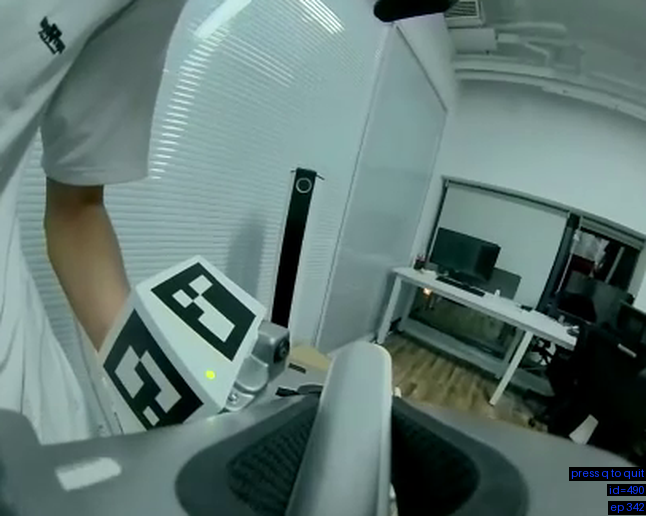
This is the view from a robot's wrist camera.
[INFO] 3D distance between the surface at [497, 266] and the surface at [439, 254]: 0.66 meters
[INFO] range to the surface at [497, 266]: 2.08 meters
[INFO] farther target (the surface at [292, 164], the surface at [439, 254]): The surface at [439, 254]
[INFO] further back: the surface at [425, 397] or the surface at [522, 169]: The surface at [522, 169]
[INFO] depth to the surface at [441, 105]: 1.88 meters
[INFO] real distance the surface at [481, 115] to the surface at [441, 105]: 0.55 meters
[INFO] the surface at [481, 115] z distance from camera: 1.99 meters
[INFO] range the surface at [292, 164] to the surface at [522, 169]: 2.22 meters
